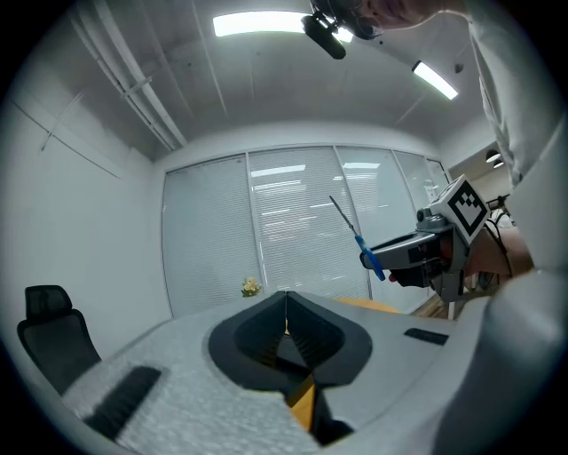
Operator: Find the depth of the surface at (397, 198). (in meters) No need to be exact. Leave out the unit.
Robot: 1.4
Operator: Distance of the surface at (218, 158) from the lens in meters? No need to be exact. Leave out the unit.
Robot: 1.3
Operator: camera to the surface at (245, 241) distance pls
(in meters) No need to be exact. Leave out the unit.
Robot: 1.2
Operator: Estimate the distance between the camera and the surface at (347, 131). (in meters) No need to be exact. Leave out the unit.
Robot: 1.5
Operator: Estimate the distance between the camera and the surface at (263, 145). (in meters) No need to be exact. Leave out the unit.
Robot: 1.4
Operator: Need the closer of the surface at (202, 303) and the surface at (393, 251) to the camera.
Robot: surface at (393, 251)
